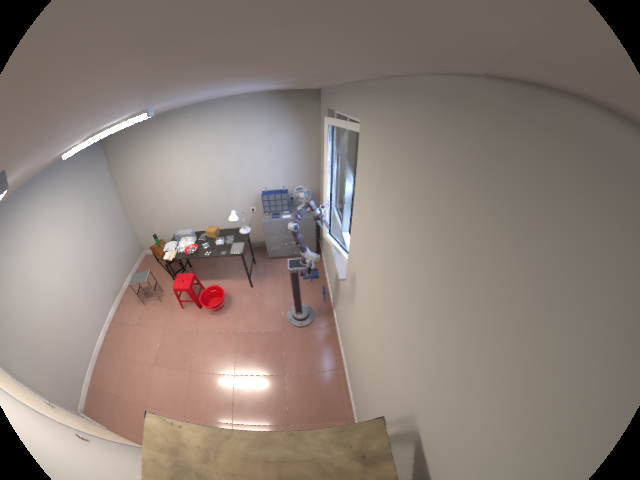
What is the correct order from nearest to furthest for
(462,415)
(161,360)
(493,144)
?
(493,144), (462,415), (161,360)

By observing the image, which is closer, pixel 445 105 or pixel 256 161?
pixel 445 105

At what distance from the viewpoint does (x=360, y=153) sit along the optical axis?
121.9 centimetres

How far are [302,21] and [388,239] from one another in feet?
2.893

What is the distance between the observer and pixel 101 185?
2.264 metres

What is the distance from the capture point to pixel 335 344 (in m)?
2.422

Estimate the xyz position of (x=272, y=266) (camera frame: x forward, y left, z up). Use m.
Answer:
(3.486, 0.779, -0.435)

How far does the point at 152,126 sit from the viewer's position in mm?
2256

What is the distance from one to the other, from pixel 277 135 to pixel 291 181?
0.748 meters

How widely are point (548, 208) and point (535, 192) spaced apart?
0.039 metres

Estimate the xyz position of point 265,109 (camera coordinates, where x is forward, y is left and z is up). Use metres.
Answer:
(2.496, 0.734, 1.757)

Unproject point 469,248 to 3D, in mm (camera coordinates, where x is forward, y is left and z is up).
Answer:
(438, -361, -21)

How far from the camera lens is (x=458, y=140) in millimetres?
422

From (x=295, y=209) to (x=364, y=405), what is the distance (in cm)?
278.6

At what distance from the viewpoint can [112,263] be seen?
2.562 metres

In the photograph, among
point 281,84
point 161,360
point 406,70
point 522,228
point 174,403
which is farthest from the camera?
point 161,360

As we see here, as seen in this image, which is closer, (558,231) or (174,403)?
(558,231)

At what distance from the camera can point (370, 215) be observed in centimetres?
116.4

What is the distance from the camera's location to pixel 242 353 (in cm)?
227.3

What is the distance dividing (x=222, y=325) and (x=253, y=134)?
265.3 centimetres

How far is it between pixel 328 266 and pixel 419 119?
2640mm

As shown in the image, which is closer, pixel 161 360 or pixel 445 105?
pixel 445 105

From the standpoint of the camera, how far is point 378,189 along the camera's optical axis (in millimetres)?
1010
